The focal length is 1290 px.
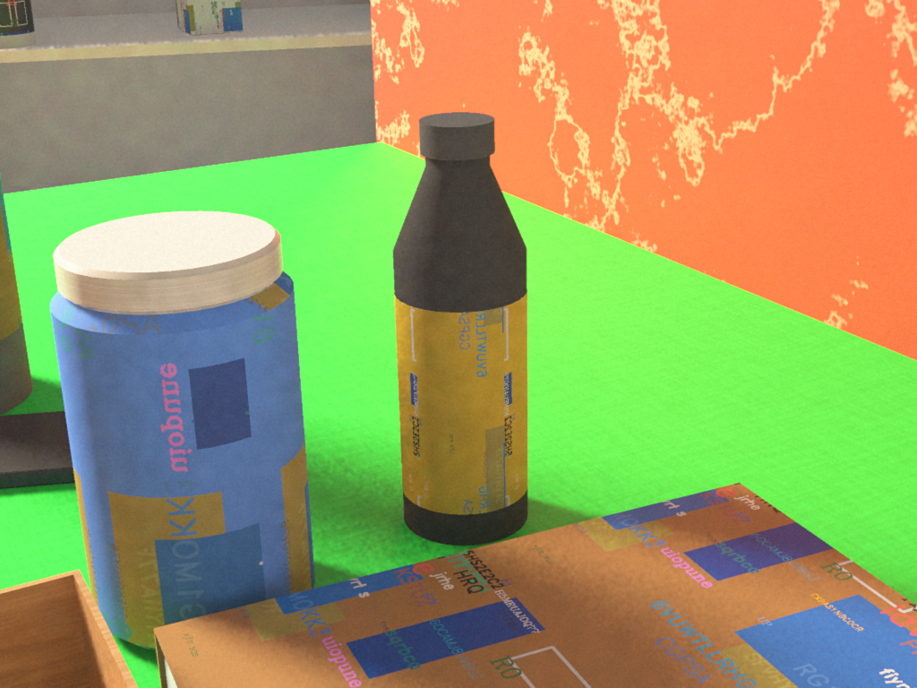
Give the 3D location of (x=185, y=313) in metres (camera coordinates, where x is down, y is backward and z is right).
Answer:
(-0.010, -0.432, -0.091)

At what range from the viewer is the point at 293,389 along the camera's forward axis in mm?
471

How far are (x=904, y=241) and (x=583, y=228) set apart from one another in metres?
0.312

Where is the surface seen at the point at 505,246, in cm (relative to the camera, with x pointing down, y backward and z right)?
(-3.8, -51.2, 1.9)

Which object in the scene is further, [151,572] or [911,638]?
[151,572]

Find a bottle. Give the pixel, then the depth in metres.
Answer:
(461, 342), 0.515 metres

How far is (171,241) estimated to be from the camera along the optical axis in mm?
458

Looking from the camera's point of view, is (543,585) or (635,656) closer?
(635,656)

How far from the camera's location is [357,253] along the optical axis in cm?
94.4

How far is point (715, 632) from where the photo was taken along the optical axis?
1.430ft

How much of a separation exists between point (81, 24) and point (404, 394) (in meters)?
1.328

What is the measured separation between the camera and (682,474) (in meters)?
0.606

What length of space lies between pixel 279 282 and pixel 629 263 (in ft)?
1.581

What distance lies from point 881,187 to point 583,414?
0.220m

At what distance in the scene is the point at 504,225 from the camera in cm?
51.4

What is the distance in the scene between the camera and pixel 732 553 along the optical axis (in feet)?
1.588

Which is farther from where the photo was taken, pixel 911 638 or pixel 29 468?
pixel 29 468

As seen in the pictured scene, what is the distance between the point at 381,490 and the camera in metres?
0.598
